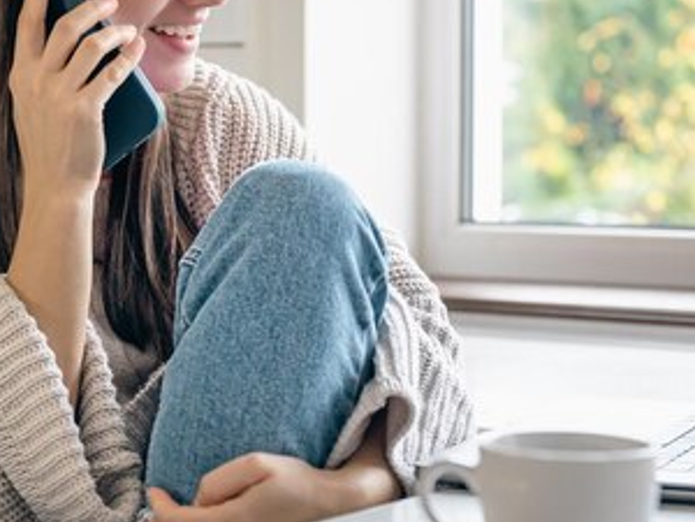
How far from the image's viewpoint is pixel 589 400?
1573mm

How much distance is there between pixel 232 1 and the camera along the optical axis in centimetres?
219

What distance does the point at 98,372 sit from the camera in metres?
1.37

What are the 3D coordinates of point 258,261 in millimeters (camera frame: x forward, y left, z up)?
(1093, 55, 0)

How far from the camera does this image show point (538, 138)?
2.40 metres

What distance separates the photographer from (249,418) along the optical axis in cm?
112

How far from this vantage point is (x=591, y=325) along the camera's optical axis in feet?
6.90

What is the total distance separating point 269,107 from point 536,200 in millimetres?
798

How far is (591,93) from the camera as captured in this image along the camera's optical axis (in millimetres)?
2347

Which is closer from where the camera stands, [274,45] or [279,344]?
[279,344]

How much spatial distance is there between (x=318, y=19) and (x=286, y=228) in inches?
44.0

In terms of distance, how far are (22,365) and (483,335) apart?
3.12ft

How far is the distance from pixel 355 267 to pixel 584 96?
128cm

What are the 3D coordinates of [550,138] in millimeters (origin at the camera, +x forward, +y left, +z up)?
(2387, -272, 165)

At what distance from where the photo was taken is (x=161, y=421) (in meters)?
1.15

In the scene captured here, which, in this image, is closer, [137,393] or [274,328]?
[274,328]

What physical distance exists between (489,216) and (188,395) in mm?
1358

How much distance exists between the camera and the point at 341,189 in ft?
3.72

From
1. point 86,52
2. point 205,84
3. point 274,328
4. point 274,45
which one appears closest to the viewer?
point 274,328

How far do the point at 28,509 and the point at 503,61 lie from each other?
1.27m

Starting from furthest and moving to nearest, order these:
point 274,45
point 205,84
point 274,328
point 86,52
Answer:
point 274,45 → point 205,84 → point 86,52 → point 274,328

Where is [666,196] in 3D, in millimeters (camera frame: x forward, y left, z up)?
(2297, -410, 84)
